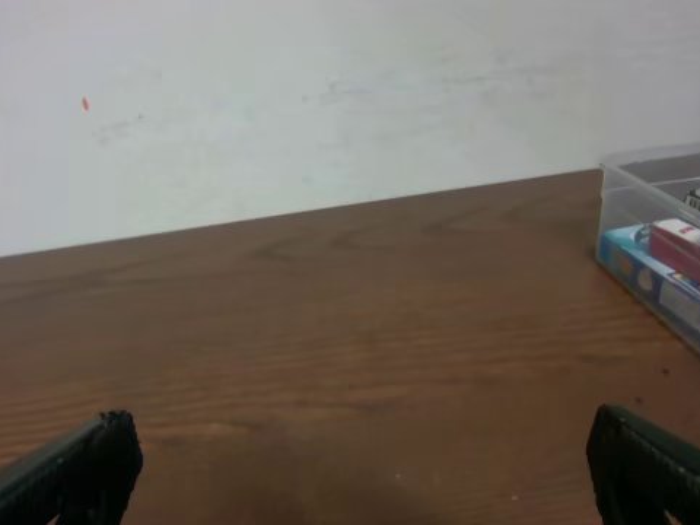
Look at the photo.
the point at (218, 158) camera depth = 0.580 m
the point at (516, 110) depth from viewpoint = 0.597 m
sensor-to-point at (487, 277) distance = 0.449 m
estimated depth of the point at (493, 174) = 0.636 m
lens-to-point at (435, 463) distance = 0.282 m
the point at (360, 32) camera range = 0.532 m
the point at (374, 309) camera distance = 0.426 m
